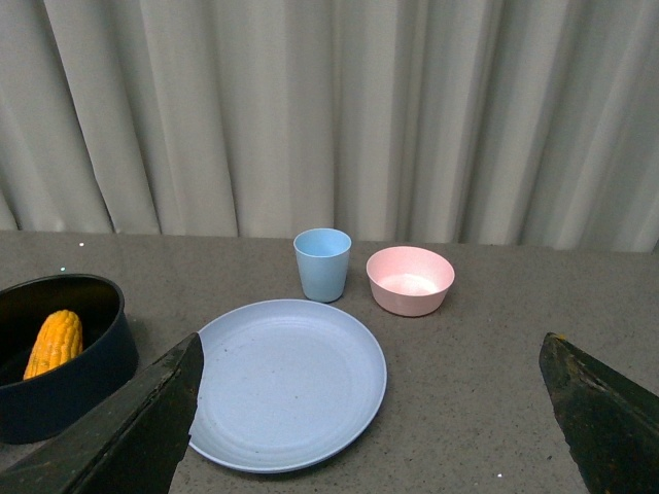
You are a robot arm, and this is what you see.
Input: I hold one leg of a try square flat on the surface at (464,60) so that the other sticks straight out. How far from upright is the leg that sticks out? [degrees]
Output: 89
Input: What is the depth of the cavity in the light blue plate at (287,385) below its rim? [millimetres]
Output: 24
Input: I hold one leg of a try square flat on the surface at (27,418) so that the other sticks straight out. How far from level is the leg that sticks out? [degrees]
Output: 7
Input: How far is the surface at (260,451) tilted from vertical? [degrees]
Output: 84
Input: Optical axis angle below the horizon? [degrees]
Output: 30
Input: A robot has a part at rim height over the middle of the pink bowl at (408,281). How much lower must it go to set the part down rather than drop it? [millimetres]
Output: 41
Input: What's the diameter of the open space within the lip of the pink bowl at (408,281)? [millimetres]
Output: 110
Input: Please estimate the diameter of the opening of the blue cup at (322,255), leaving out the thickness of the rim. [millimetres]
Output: 67
